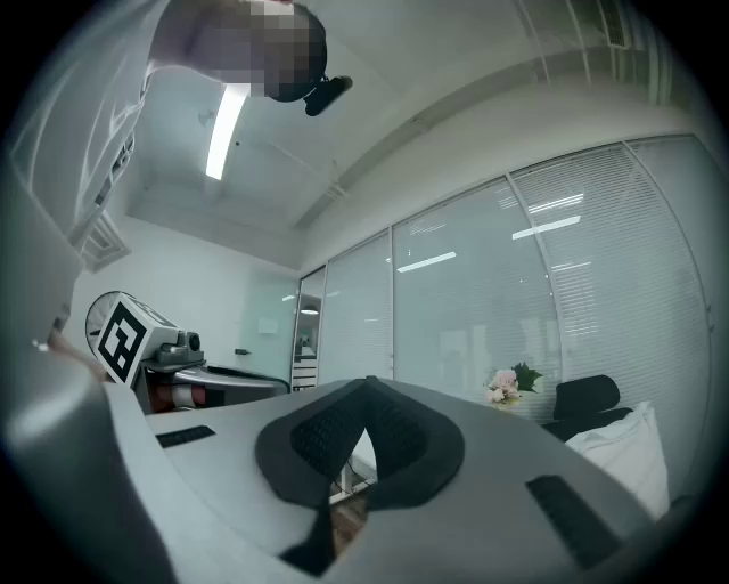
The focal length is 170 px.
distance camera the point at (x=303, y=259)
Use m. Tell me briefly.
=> 2.88 m, roughly.
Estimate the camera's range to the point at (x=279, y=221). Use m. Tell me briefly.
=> Around 2.82 m.
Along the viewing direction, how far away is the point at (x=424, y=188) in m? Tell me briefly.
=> 1.39 m or so.
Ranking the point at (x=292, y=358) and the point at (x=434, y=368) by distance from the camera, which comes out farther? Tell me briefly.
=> Farther: the point at (x=292, y=358)
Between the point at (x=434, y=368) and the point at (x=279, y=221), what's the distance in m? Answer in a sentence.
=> I get 3.23 m.
